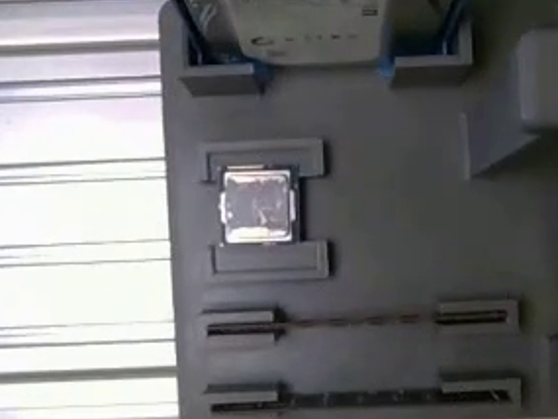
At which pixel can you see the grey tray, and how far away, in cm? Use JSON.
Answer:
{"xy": [392, 214], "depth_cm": 36.4}

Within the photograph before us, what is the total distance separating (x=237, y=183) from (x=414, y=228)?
0.085 m

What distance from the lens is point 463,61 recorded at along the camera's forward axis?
33.1 cm

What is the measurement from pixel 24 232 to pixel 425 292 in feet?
0.640

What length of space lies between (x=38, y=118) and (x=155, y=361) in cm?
13.0

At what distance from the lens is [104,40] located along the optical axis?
1.274 ft

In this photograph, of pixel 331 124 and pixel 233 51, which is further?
pixel 331 124

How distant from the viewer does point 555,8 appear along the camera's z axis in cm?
37.2

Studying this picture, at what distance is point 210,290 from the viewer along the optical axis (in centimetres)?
36.4

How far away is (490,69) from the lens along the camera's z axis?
36.8cm

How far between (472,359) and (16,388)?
22.1 cm

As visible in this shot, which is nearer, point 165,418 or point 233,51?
point 233,51

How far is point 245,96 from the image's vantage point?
0.373 m

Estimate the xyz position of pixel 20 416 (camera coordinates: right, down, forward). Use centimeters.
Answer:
(-12.6, 10.1, 37.7)

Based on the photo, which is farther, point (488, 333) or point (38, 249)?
point (38, 249)

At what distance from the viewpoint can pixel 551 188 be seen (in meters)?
0.361

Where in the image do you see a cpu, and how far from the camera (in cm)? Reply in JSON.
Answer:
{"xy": [259, 202], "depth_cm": 35.8}

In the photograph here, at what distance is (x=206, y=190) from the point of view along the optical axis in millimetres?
368

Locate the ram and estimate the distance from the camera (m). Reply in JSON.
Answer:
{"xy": [363, 320], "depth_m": 0.361}

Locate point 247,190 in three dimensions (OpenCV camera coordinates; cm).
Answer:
(-1.4, -0.8, 35.8)
